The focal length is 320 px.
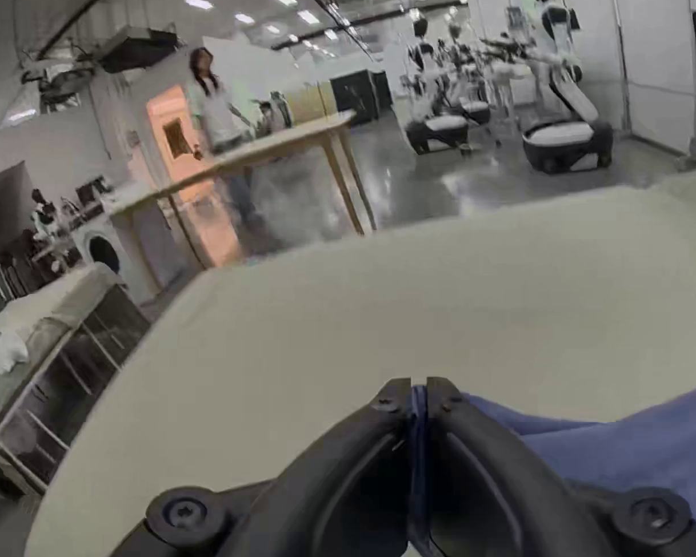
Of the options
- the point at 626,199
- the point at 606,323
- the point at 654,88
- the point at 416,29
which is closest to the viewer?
the point at 606,323

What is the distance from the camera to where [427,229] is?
2.915ft

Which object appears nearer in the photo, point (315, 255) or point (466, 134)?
point (315, 255)

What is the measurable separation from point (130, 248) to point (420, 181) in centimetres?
243.0

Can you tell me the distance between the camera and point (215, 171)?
5.480 ft

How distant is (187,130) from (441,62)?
579.3 centimetres

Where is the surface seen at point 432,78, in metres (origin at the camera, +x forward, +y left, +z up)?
(2.943, -0.831, 2.144)

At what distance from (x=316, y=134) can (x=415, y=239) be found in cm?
97.5

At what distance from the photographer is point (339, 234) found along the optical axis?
7.624ft

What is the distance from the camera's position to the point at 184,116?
609.3 centimetres

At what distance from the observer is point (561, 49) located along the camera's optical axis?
145.0 centimetres

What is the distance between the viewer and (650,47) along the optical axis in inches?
52.80

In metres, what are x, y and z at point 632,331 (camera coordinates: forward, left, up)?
(0.368, -0.432, -0.100)

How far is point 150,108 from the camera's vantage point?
5.95m

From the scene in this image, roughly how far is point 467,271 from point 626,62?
10.350 feet

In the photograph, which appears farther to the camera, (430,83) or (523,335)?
(430,83)

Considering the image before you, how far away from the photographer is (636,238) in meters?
0.52

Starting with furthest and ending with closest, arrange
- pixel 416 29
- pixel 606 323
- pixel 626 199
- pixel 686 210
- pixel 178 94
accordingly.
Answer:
pixel 178 94 → pixel 416 29 → pixel 626 199 → pixel 686 210 → pixel 606 323

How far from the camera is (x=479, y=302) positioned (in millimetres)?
567

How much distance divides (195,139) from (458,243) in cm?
733.6

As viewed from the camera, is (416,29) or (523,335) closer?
(523,335)

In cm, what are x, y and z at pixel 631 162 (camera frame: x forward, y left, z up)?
(172.2, -216.3, 86.2)

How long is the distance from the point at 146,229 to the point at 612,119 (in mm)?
4491
